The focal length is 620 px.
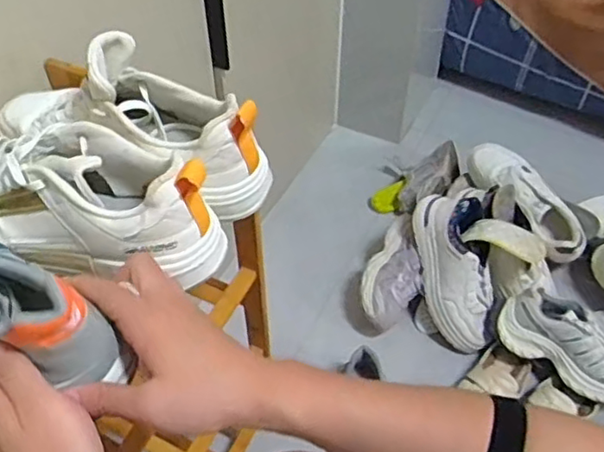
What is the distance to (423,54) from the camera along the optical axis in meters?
1.724

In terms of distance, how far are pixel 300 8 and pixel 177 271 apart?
113.6 cm

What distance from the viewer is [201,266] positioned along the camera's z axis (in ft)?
1.661

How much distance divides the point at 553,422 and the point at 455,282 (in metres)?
0.767

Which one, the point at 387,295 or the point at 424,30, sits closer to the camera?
the point at 387,295

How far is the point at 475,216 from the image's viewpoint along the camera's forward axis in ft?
3.794

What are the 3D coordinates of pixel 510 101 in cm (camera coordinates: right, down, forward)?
(56.7, -34.1, 171.8)

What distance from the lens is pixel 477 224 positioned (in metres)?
1.156

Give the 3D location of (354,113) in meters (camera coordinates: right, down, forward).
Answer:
(0.137, -0.294, 1.630)

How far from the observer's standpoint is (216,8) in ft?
3.031

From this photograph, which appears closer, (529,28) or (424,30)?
(529,28)

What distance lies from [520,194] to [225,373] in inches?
39.50

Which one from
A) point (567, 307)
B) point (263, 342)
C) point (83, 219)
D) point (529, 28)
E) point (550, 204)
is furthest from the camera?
point (529, 28)

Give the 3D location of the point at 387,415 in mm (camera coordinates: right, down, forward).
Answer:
(54, 120, 396)

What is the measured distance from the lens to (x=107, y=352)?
433mm

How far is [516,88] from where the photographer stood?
1663 millimetres

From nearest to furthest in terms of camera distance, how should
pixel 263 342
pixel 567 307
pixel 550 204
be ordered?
pixel 263 342
pixel 567 307
pixel 550 204

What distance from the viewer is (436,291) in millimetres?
1189

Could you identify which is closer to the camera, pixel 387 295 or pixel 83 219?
pixel 83 219

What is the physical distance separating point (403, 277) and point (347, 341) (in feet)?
0.546

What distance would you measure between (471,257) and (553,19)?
0.665 m

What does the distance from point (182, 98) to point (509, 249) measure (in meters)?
0.755

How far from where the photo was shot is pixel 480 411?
0.408 metres
